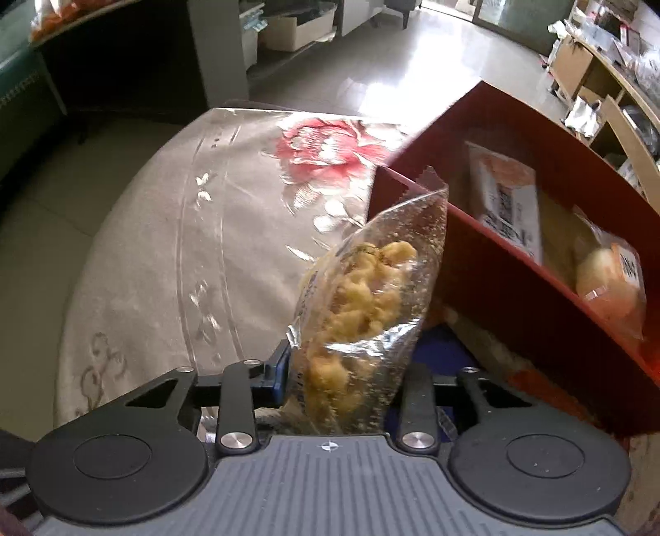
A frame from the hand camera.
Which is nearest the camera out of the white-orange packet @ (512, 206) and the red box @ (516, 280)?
red box

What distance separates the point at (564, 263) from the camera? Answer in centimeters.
19.9

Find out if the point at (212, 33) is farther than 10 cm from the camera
Yes.

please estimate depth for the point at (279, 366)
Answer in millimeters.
99

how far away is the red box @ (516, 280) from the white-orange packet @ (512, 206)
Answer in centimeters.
9.6

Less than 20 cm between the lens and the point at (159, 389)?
Yes.

